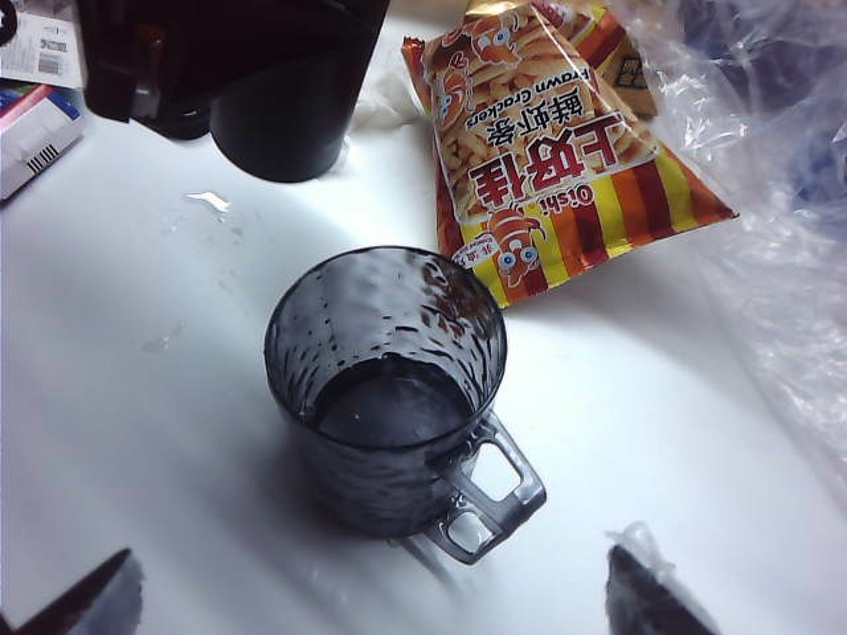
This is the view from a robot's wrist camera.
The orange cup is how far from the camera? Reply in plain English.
I'd need a view that shows the orange cup, and this one doesn't.

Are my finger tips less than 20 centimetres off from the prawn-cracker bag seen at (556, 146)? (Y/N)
N

